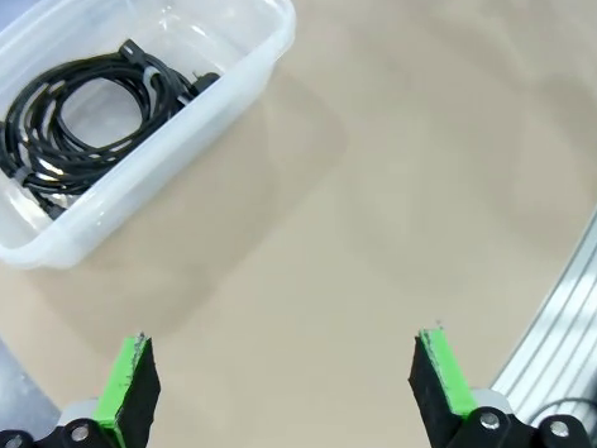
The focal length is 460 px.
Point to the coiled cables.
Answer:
(85, 108)

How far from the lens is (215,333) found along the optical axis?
40.0 cm

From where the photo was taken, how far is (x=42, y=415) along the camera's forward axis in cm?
111.9

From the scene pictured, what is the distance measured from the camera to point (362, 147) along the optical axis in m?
0.479

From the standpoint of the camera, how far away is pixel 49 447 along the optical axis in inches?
3.50

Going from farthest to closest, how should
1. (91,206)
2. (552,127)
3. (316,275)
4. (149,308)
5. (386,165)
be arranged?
(552,127), (386,165), (316,275), (149,308), (91,206)

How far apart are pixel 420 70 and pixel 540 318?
392 mm

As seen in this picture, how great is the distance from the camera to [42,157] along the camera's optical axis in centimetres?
38.3

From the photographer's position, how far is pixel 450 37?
1.811 feet

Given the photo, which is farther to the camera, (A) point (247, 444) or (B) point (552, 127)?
(B) point (552, 127)

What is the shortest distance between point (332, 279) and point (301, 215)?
68 mm

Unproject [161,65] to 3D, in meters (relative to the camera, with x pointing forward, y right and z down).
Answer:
(0.440, -0.139, -0.165)

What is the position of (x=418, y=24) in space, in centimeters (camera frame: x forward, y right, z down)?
(55.0, 15.6, -26.2)

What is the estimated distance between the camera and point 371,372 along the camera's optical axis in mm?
407

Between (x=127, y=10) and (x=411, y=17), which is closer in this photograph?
(x=127, y=10)

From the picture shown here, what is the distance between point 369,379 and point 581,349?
0.423m

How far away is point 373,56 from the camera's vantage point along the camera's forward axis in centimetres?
52.2

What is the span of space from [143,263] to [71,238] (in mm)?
100
